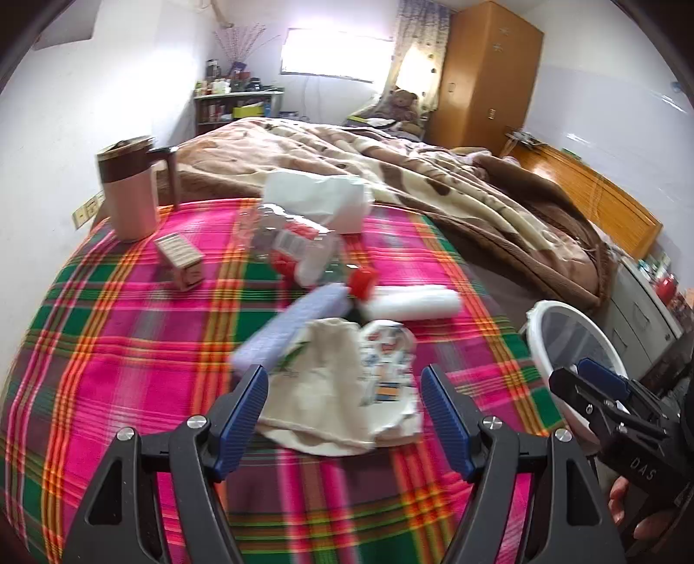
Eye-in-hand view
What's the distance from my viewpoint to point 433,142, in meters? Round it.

2.06 m

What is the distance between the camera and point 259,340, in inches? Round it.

7 in

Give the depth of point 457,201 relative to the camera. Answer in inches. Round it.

26 in

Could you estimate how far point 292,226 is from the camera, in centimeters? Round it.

23 cm

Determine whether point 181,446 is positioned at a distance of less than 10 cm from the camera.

yes

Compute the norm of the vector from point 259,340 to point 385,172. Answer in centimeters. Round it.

73 cm

